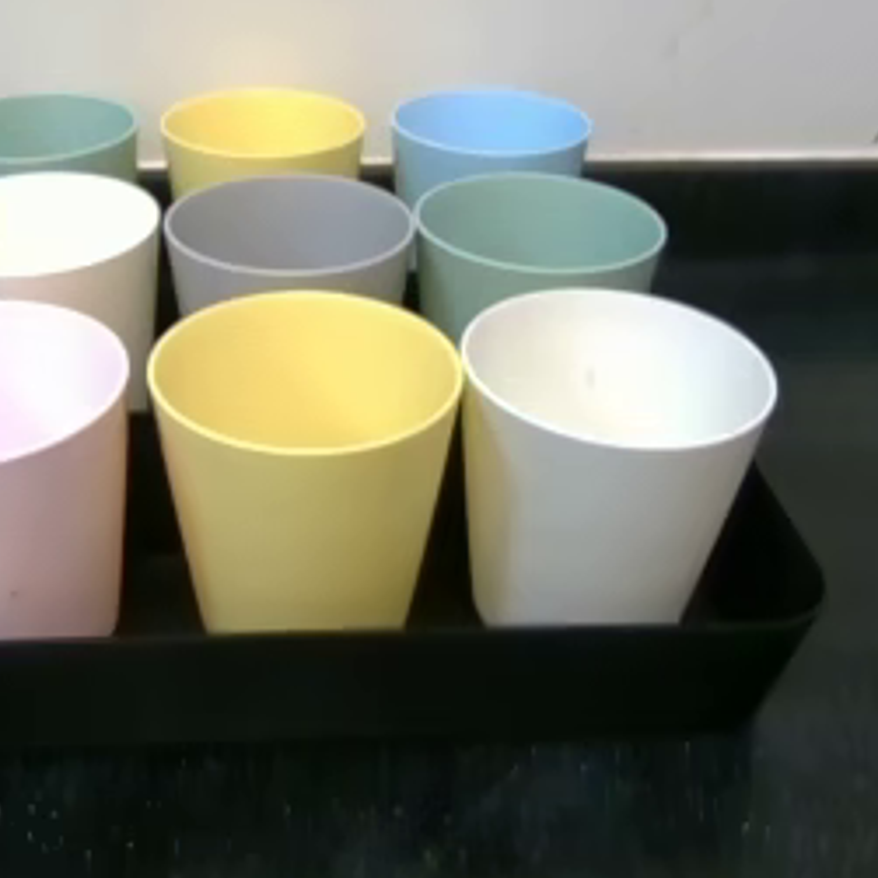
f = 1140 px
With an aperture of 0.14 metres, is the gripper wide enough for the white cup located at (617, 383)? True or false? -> true
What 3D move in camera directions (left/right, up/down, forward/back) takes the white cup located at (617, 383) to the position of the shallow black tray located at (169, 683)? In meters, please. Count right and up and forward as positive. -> (-0.119, -0.075, -0.036)
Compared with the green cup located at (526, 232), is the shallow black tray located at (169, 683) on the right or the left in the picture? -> left
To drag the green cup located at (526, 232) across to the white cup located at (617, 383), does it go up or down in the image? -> down
